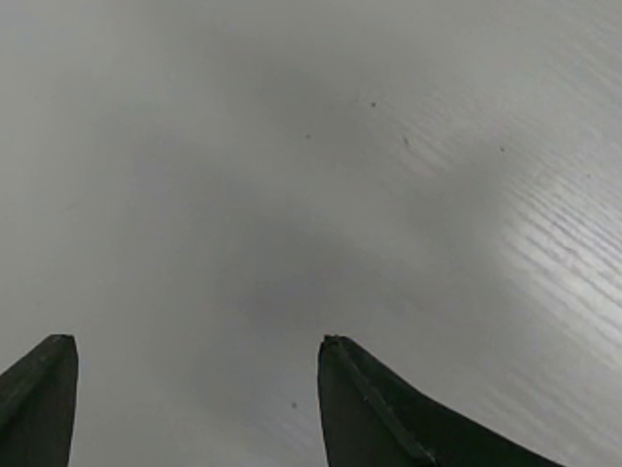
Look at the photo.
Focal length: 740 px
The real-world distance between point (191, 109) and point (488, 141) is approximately 11.1 centimeters.
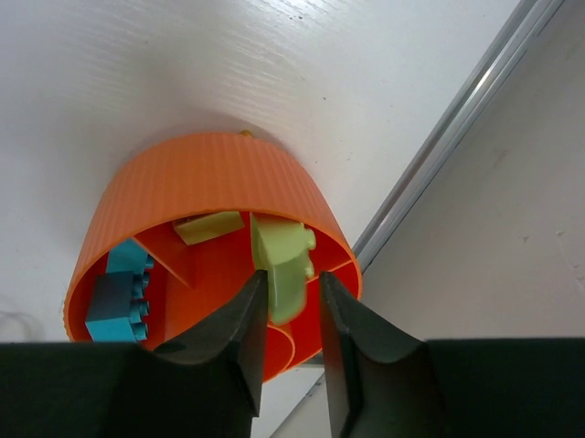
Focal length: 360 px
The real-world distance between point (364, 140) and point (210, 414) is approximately 21.9 centimeters.
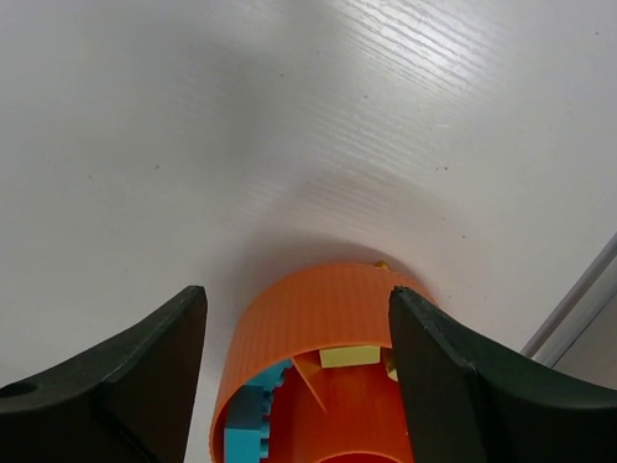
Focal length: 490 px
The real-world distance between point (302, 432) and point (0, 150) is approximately 23.1 centimeters.
